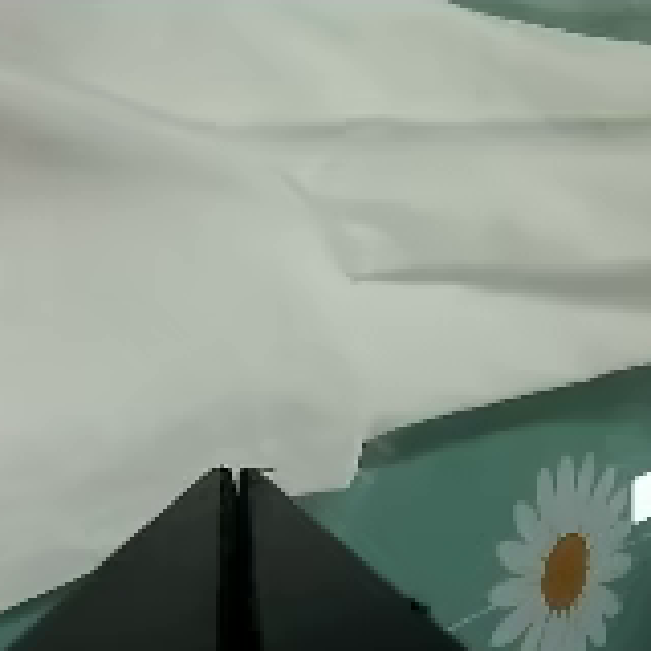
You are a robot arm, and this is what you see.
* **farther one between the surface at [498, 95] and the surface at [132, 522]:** The surface at [498, 95].
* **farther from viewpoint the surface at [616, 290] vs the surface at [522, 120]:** The surface at [616, 290].
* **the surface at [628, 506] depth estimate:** 51.5 cm.
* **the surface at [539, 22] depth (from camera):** 42.3 cm.
